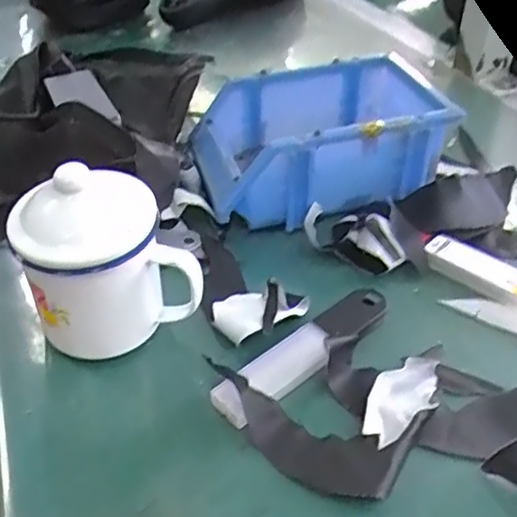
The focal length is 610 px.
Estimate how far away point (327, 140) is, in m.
0.447
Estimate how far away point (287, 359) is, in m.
0.355
